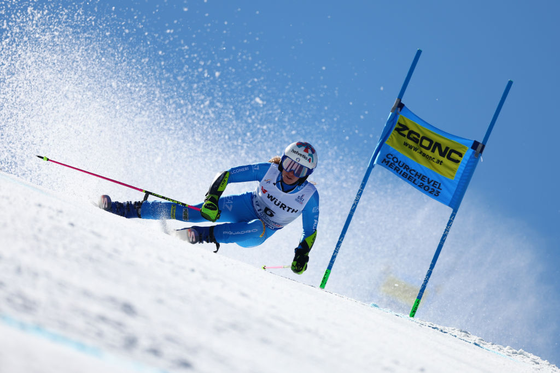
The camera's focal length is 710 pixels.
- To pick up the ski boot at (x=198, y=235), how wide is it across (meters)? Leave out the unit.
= 0.10
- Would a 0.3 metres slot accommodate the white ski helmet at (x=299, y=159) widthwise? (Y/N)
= Y
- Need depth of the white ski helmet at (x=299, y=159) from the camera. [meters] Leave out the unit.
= 4.61
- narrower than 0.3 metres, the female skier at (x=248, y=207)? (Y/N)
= N
